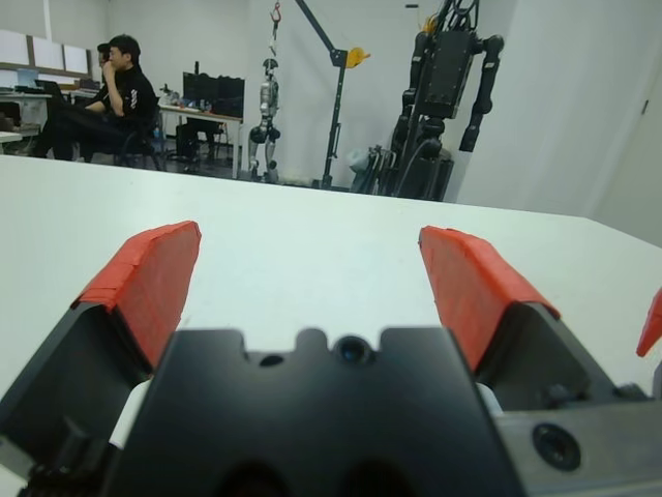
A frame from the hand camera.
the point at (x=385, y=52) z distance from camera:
8.1 ft
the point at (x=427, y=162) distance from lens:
5.6 ft
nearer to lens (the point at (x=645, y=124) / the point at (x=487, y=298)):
the point at (x=487, y=298)
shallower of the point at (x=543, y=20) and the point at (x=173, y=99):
the point at (x=543, y=20)
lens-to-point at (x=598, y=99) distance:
7.3 ft
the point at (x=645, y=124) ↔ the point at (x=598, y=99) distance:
1.5 ft
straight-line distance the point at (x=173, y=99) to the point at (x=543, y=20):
10.3 ft
